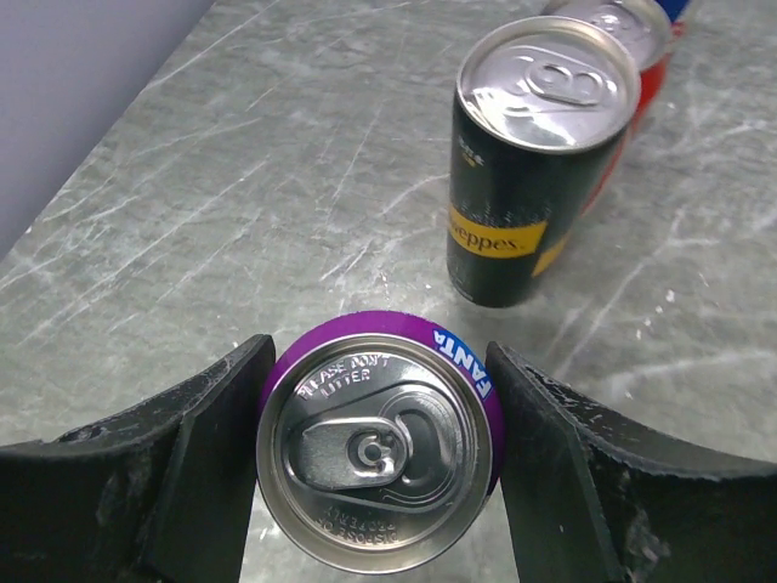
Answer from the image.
Query: For a two-finger grasp, how wide is the beverage located at column 546, row 97? Answer in centimeters. Answer in a sentence.
Result: I'd estimate 5.5 centimeters.
Query: What distance separates the red can located at column 637, row 23 from the beverage located at column 546, row 97? Answer in centimeters. Tell me briefly.
Result: About 9.1 centimeters, straight-line.
Query: For the beverage located at column 546, row 97 and the purple can located at column 381, row 436, whose distance to the camera is larger? Answer in a sentence.
Result: I think the beverage.
